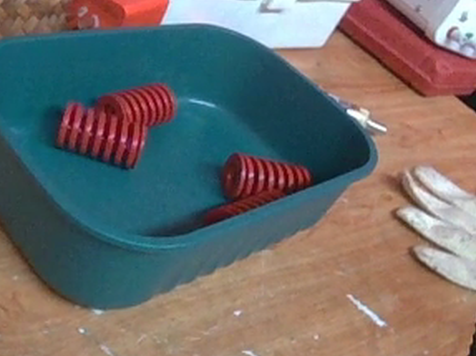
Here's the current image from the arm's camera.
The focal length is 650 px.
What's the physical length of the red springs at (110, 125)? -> Around 5.2 centimeters, longest side.
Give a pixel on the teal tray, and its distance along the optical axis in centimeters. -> (158, 211), 38.9 centimeters
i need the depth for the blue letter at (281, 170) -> I don't see the blue letter anywhere in the frame.
